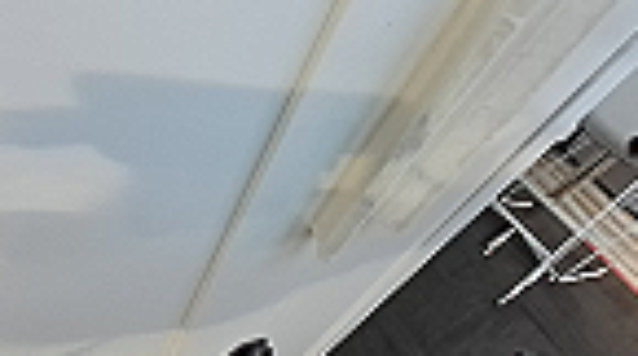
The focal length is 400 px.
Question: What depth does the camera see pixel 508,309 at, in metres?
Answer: 1.72

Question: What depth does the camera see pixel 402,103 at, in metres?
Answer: 0.23

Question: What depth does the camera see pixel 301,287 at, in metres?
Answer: 0.43

